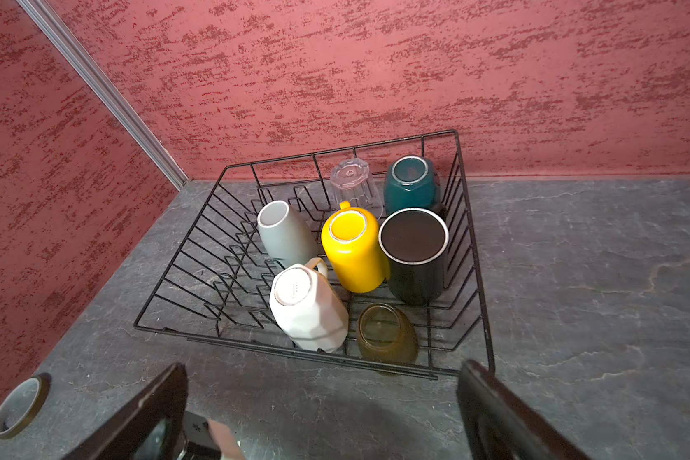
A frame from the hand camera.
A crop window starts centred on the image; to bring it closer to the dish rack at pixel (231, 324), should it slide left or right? Left.
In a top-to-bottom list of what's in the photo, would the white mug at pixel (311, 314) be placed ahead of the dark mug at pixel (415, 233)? No.
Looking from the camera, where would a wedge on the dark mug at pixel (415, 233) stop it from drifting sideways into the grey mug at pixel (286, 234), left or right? Left.
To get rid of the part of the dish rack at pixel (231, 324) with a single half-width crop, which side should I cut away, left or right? Left.
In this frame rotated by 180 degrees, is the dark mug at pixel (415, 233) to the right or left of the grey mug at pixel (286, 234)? Left.
